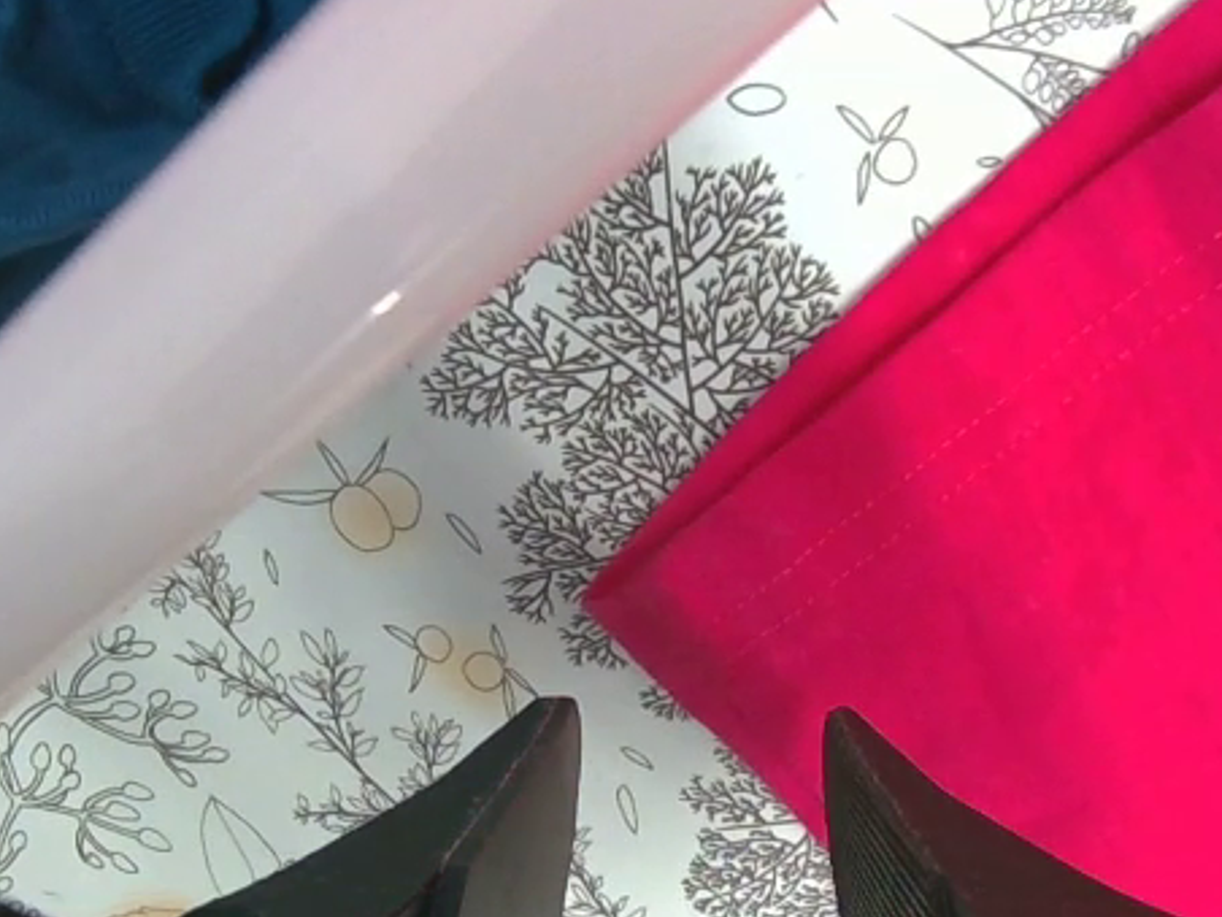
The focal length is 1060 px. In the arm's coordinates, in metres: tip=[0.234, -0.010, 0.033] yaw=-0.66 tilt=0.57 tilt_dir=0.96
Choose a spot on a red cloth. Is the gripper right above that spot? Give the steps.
Red cloth: pixel (1169, 504)
Where the gripper would land: (696, 682)
Offset right in the image ≈ 0.068 m
Offset up in the image ≈ 0.030 m
Image right, in the arm's axes = (cos(yaw), sin(yaw)) = (cos(-0.66), sin(-0.66)) = (0.790, -0.613)
Image up, in the arm's axes = (-sin(yaw), cos(yaw)) = (0.613, 0.790)
Move = offset right × image right + offset up × image up = 0.068 × (0.790, -0.613) + 0.030 × (0.613, 0.790) = (0.072, -0.018) m
New position = tip + move = (0.234, -0.010) + (0.072, -0.018) = (0.306, -0.028) m
Distance to move = √(0.072² + (-0.018)²) = 0.074 m
Lined up (within 0.02 m)? 0.074 ≥ 0.02, so no
